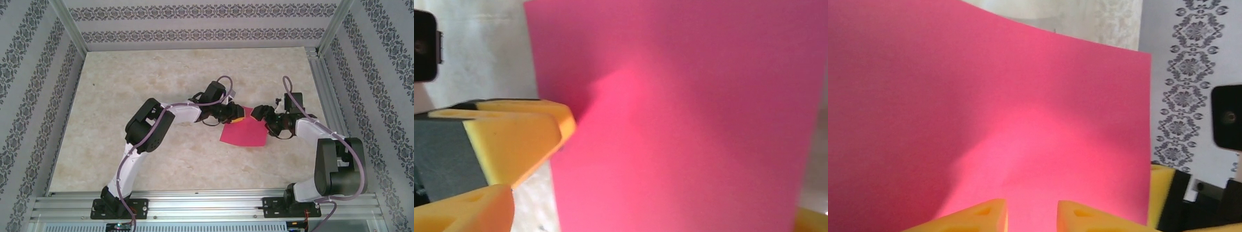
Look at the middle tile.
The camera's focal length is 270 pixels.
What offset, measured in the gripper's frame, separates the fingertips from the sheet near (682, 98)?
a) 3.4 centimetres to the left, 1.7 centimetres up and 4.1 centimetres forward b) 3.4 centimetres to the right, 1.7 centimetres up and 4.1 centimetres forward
b
